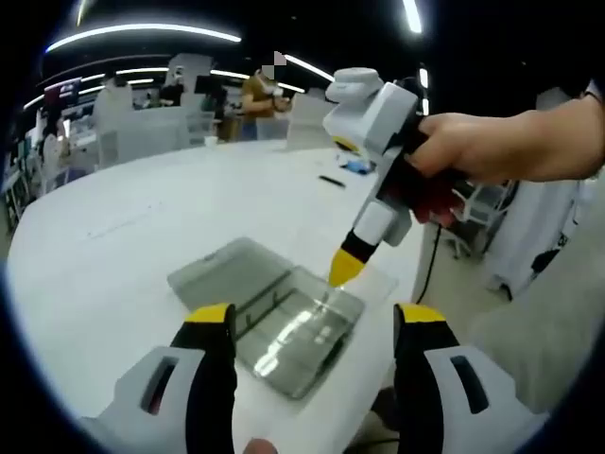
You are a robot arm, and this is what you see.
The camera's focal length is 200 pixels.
Query: Which one is deeper in the image, the spot at pixel 169,253 or the spot at pixel 323,156?
Result: spot at pixel 323,156
Query: The spot at pixel 467,324 is less than 50cm from camera, true?
Result: no
Query: Say whether the spot at pixel 359,109 is located less than 8.3cm from the camera that shot this.
Result: no
Query: If you measured straight from the spot at pixel 169,253 to the spot at pixel 237,342 with a ruler, what would you get in centimeters? Just the number.
Result: 21.6
Query: Distance from the spot at pixel 199,189 to the spot at pixel 323,156 in centimeters? Just the number.
Result: 85.3
Query: Which one is more in the foreground, the spot at pixel 199,189 or the spot at pixel 363,361?
Result: spot at pixel 363,361
Query: How far is the spot at pixel 237,342 from me, looking through this camera in centimeters? Just the number.
Result: 20.4
Query: Between the spot at pixel 467,324 and the spot at pixel 359,109, how far is it in centimeters? Just the number.
Result: 180.0
